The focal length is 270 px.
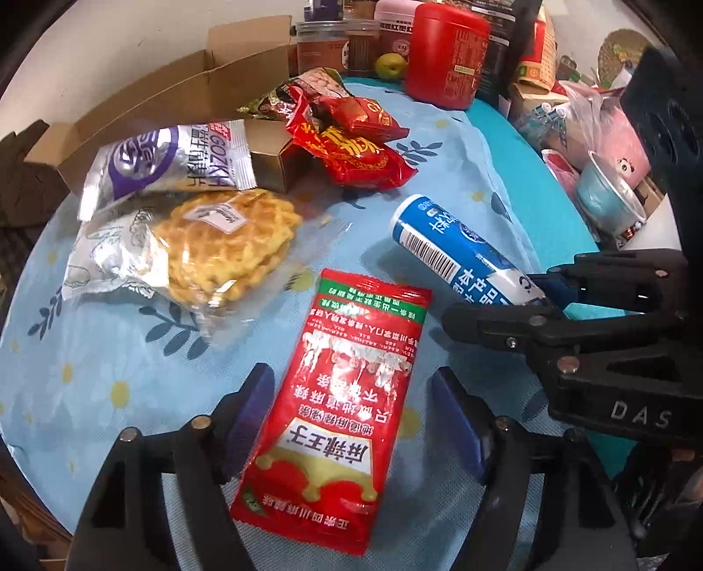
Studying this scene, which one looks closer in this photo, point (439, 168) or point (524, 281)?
point (524, 281)

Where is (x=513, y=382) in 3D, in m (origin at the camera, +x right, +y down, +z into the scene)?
(0.083, 0.043, 0.113)

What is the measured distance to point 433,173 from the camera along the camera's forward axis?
193 mm

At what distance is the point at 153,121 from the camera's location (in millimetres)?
132

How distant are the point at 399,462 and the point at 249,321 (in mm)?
98

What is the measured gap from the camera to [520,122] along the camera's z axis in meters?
0.265

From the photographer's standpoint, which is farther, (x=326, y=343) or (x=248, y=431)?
(x=326, y=343)

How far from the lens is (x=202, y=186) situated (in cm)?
13.3

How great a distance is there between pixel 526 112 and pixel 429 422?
0.396 metres

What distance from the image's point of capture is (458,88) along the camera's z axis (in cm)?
24.5

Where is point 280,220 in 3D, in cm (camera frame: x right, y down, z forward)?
(-3.7, -4.0, 13.5)

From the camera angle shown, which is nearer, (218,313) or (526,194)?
(218,313)

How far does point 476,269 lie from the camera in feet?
0.344

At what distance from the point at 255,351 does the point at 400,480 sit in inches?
3.53

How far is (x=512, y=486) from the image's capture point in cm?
4.5

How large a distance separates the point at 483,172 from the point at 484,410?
0.604ft

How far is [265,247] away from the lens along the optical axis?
0.402 feet

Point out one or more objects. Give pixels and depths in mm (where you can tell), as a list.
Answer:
- purple-and-silver packet [167, 162]: 113 mm
- tablecloth [87, 351]
- waffle pack [219, 251]: 115 mm
- red sachet [334, 408]: 107 mm
